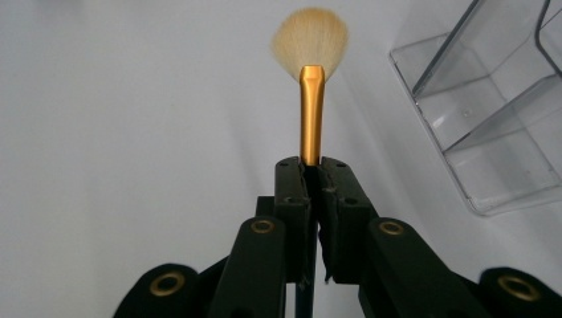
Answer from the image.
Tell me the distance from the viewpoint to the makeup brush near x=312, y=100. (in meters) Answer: ~0.084 m
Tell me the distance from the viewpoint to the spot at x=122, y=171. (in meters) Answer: ~0.185 m
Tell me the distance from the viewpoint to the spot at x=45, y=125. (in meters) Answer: ~0.201 m
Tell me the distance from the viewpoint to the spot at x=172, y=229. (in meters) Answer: ~0.171 m
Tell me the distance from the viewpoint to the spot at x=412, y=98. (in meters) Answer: ~0.192 m
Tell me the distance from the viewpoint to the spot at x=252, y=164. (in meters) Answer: ~0.182 m
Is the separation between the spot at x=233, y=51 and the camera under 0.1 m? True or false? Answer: false
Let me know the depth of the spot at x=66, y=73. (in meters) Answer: ~0.215 m
